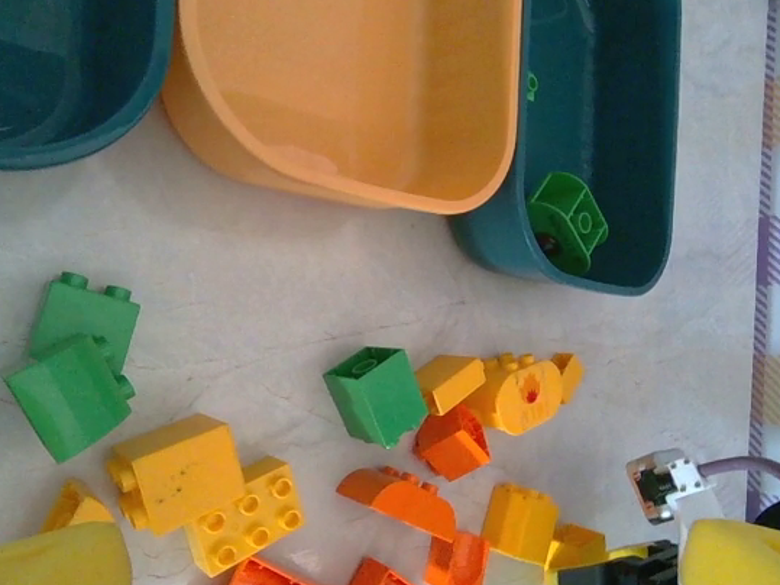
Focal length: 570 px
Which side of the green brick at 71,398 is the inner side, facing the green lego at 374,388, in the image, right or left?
right
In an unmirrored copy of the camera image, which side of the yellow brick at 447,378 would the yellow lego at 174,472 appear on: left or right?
left
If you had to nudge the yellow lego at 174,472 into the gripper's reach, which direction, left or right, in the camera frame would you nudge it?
right
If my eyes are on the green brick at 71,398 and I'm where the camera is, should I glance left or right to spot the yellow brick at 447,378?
right
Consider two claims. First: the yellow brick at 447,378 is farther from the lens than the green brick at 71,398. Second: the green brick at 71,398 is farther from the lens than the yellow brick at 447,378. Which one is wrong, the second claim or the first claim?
the second claim
